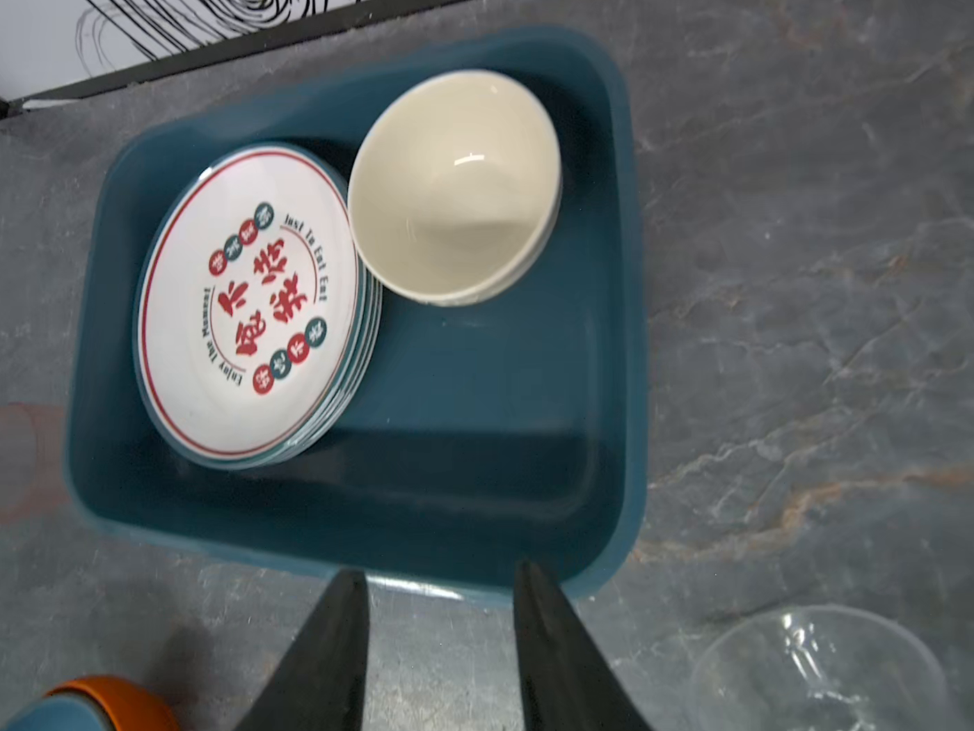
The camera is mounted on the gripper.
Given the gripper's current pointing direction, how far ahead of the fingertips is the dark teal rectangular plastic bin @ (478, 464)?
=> about 146 millimetres
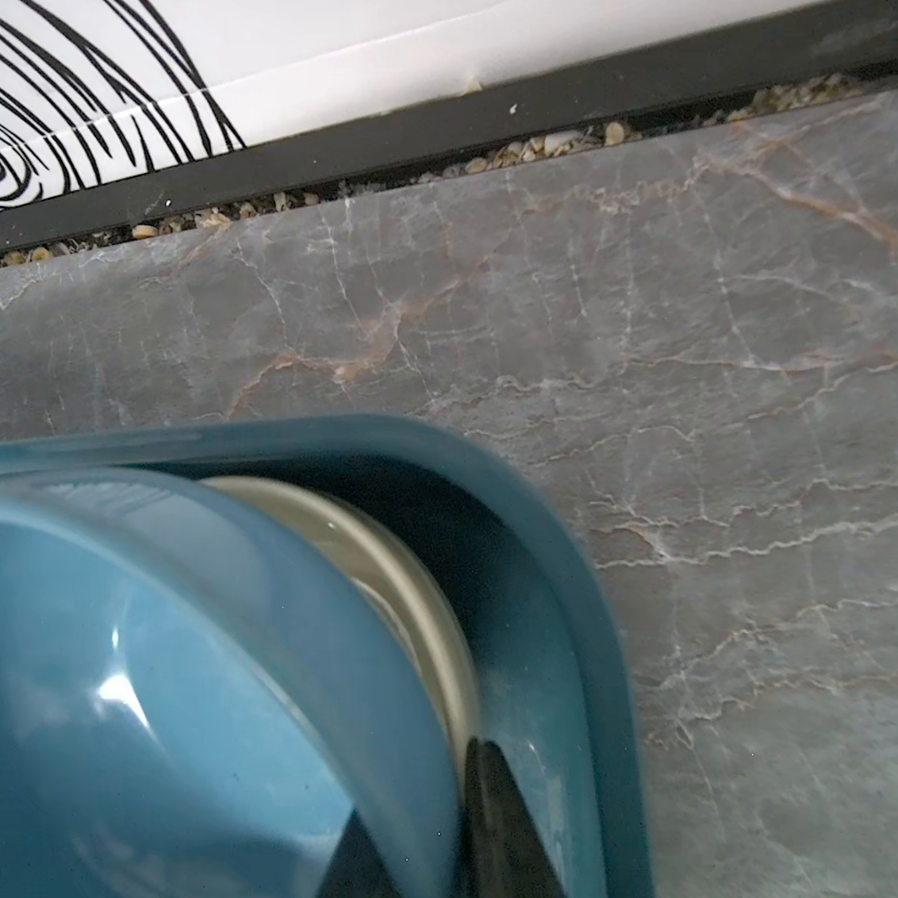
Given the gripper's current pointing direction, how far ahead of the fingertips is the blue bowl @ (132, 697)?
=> about 21 millimetres
